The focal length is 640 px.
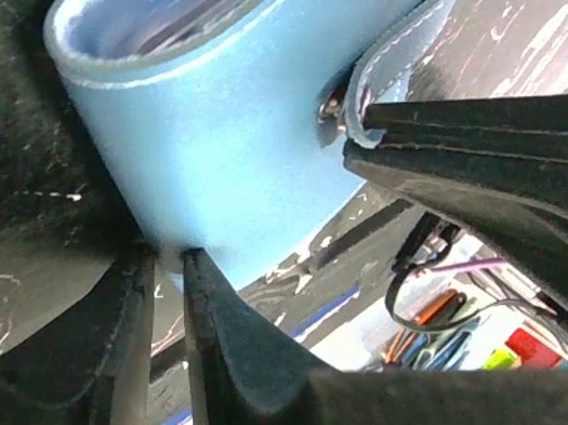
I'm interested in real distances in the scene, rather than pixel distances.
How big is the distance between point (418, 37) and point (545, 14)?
0.158m

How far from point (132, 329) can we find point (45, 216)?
0.088 feet

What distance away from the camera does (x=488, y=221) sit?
0.137 metres

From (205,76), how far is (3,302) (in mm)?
66

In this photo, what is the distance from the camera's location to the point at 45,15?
0.256 ft

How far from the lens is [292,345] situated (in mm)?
89

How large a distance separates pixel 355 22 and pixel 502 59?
0.585 feet

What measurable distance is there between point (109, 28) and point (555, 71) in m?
0.335

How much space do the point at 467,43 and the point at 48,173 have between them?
162mm

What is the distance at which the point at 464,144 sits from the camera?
0.390 ft

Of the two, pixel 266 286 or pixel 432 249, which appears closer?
pixel 266 286

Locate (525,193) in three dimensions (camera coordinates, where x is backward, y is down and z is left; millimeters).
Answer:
(-110, -3, -38)

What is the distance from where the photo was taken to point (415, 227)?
0.409 meters

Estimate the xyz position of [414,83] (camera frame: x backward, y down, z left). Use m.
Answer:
(-0.210, -0.041, -0.040)

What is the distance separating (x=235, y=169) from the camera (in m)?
0.114

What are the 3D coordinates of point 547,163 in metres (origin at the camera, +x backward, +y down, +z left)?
(-0.109, -0.008, -0.041)

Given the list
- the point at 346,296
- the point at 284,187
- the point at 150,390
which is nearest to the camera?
the point at 284,187

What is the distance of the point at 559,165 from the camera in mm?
108

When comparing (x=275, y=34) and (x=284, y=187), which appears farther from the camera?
(x=284, y=187)

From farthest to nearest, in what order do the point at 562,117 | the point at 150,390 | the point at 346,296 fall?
the point at 346,296 → the point at 150,390 → the point at 562,117

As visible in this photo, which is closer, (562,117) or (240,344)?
(240,344)

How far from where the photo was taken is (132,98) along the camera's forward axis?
0.262 ft

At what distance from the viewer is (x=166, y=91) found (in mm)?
81
